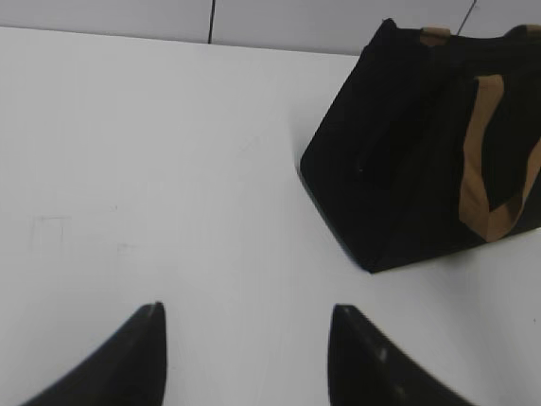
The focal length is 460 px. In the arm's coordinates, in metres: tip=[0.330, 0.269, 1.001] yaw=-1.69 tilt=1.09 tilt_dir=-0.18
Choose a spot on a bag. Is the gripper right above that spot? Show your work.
Bag: at (420, 165)
Where the gripper would land: below the picture
Gap right in the picture ≈ 0.151 m
Gap up in the picture ≈ 0.214 m
Picture right, in the arm's axes = (cos(yaw), sin(yaw)) = (cos(-1.69), sin(-1.69)) = (-0.119, -0.993)
Picture up, in the arm's axes = (-sin(yaw), cos(yaw)) = (0.993, -0.119)
Move = gap right × picture right + gap up × picture up = 0.151 × (-0.119, -0.993) + 0.214 × (0.993, -0.119) = (0.195, -0.175) m
New position = tip + move = (0.330, 0.269) + (0.195, -0.175) = (0.525, 0.094) m
Length of the move = √(0.195² + (-0.175)²) = 0.262 m
Lined up (within 0.02 m)? 0.262 ≥ 0.02, so no
